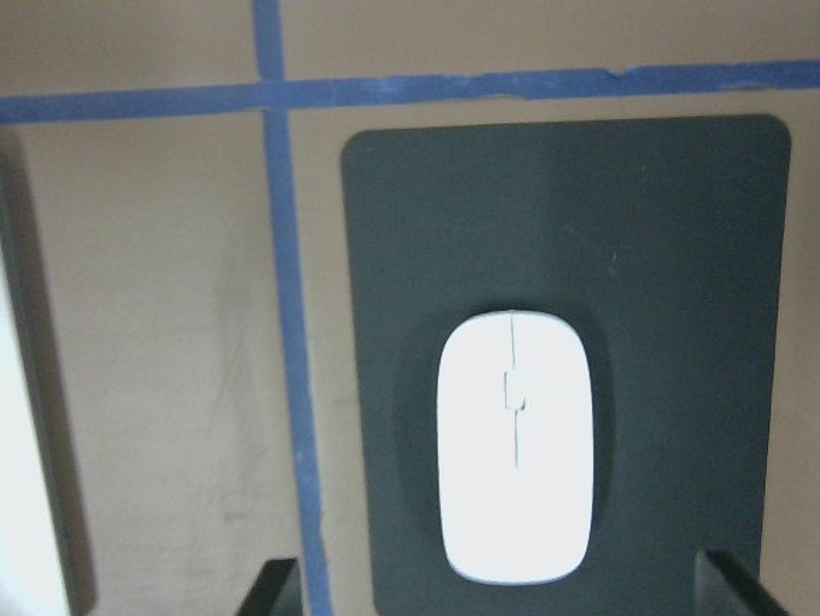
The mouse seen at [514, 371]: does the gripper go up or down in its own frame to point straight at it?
Move up.
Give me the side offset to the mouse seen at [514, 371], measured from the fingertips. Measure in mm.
From here, 12 mm to the right.
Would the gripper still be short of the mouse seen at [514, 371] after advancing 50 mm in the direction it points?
Yes.
